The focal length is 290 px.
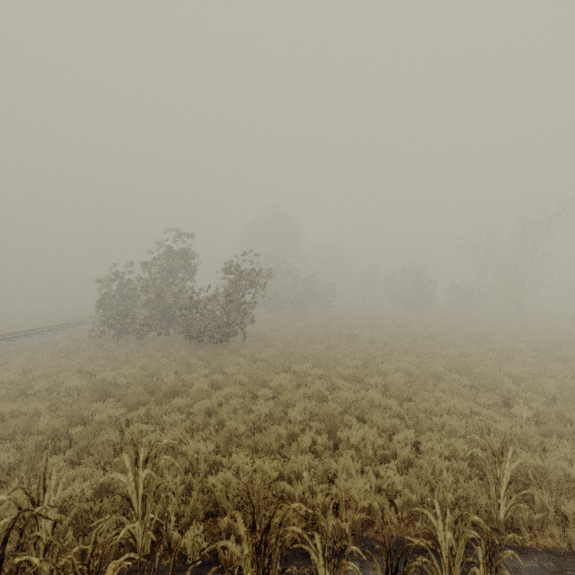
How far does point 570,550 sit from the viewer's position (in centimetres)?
390

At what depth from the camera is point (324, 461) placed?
5.71 metres

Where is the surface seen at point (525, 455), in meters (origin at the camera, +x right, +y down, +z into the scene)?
(4.29, 3.04, 5.19)

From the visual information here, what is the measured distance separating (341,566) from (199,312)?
14.1 m

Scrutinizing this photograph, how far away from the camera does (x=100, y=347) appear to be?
16109 mm

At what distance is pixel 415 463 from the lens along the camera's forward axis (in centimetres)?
553

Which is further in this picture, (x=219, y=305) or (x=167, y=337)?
(x=167, y=337)

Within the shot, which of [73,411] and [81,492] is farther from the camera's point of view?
[73,411]

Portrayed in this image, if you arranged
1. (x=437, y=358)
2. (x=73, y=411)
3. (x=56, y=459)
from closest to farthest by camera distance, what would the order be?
(x=56, y=459)
(x=73, y=411)
(x=437, y=358)

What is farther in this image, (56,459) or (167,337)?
(167,337)

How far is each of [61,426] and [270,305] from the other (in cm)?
2947

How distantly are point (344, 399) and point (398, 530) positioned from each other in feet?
11.5

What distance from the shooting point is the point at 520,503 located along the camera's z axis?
4.15 metres

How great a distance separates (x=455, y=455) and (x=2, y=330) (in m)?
30.5

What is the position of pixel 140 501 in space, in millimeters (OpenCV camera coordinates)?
(-1945, 2837, 3807)

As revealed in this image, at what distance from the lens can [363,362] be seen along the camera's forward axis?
40.3ft

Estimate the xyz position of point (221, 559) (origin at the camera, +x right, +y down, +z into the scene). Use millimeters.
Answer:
(-869, 3576, 3783)

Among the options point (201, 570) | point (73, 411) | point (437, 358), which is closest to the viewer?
point (201, 570)

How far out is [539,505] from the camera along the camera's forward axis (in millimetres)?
4371

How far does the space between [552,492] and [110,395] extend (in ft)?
36.3

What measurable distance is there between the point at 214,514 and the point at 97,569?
2.75 meters

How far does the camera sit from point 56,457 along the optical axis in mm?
5660
